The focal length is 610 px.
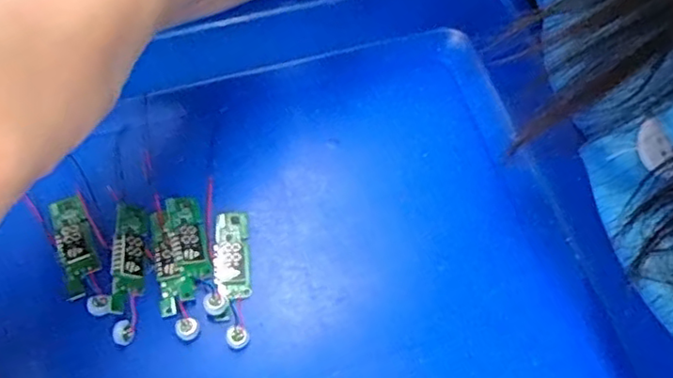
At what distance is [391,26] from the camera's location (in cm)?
27.8

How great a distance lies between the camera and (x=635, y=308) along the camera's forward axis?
22.2cm

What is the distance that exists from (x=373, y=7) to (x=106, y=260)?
15.6 cm

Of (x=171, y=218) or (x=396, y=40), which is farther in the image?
(x=396, y=40)

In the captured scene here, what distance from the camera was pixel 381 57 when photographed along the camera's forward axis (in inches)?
10.90

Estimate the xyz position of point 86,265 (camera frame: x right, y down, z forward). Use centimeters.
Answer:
(-9.3, 2.8, 22.5)

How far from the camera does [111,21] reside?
0.525 feet

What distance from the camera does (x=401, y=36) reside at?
0.919 feet

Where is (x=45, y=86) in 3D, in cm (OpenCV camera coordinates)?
(-7.1, -2.5, 14.7)

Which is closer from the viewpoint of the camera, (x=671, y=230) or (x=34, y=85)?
(x=34, y=85)

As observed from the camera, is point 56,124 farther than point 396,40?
No

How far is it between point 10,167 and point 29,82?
21 mm

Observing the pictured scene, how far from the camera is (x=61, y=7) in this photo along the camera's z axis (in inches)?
5.93

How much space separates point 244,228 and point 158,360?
0.191 feet

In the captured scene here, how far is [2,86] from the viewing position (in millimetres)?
141

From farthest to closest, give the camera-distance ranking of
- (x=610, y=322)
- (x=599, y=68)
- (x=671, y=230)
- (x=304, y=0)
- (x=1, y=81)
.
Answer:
(x=304, y=0)
(x=610, y=322)
(x=599, y=68)
(x=671, y=230)
(x=1, y=81)

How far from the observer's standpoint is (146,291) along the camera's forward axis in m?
0.224

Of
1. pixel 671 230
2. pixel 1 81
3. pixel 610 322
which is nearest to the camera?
pixel 1 81

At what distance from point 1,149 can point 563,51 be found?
17.3 cm

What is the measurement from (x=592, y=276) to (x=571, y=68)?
81 millimetres

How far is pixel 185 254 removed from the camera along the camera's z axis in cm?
22.3

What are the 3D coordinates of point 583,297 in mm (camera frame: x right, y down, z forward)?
(94, 41, 230)

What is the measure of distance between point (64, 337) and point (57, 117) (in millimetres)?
99
